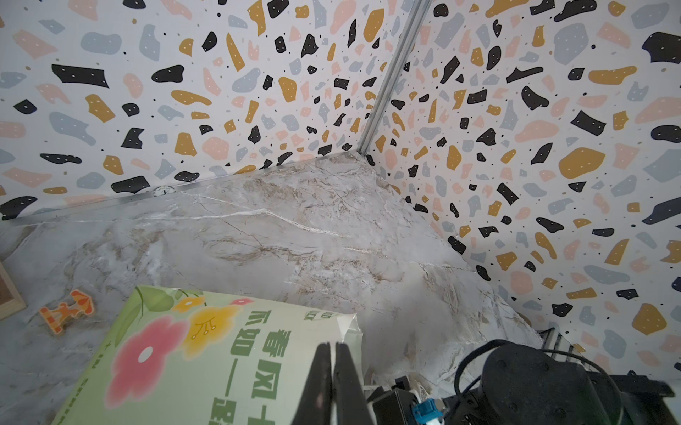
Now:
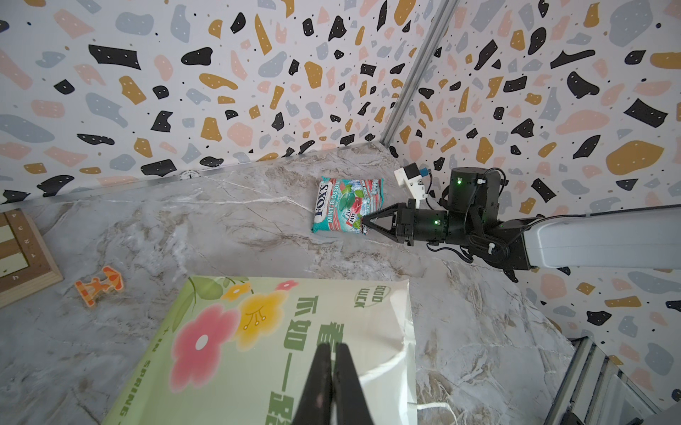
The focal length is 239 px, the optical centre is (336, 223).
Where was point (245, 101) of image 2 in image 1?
[220, 116]
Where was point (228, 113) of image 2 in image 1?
[202, 128]
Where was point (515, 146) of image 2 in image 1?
[480, 154]
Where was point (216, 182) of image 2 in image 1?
[192, 197]
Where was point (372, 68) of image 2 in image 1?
[346, 82]
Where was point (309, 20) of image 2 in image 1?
[280, 38]
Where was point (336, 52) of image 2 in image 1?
[309, 68]
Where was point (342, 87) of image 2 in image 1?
[316, 100]
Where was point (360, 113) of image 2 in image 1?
[336, 124]
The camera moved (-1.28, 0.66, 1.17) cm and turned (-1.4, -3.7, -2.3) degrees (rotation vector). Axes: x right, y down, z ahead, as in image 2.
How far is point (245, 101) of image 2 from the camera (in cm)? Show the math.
Same point in image 1: (220, 116)
Lens distortion: small, but non-square pixels can throw off triangulation
Depth: about 49.7 cm
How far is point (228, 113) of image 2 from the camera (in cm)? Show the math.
Same point in image 1: (202, 128)
Lens distortion: small
With the camera's turn undone = (202, 128) rotated by (1.4, 3.7, 2.3) degrees = (224, 120)
Shift in y = 120 - 113 = 7 px, too small to triangulate
Depth: about 49.2 cm
